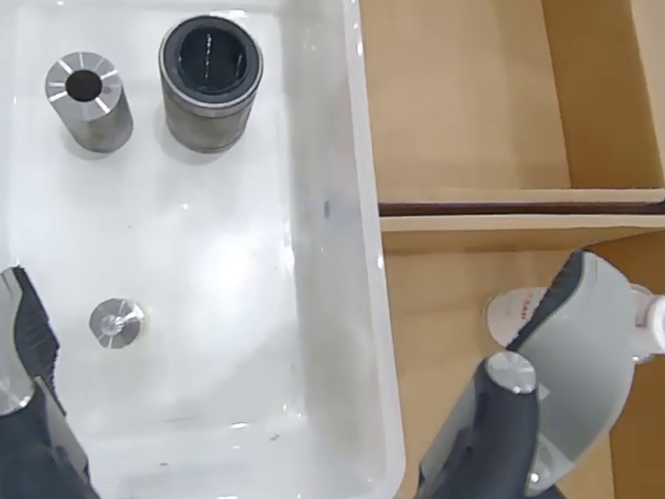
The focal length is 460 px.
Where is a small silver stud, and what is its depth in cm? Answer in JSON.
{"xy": [118, 324], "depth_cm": 22.5}
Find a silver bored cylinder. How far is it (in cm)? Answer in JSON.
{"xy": [88, 101], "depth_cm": 23.2}
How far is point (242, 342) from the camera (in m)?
0.277
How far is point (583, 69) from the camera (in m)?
0.318
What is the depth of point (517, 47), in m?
0.340
